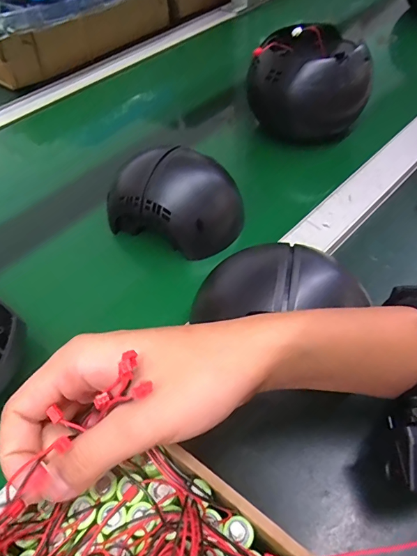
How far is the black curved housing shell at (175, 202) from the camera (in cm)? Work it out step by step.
Endpoints: (107, 202), (243, 203)
Real size ≈ 12.3 cm
Size in pixels = √((243 - 107)² + (203 - 202)²) = 136 px
Focal length ≈ 400 px
Distance = focal length × real size / size in pixels = 400 × 12.3 / 136 = 36.2 cm
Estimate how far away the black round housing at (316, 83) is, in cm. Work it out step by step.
Endpoints: (246, 82), (371, 82)
Real size ≈ 13.9 cm
Size in pixels = 371 - 246 = 125 px
Distance = focal length × real size / size in pixels = 400 × 13.9 / 125 = 44.5 cm
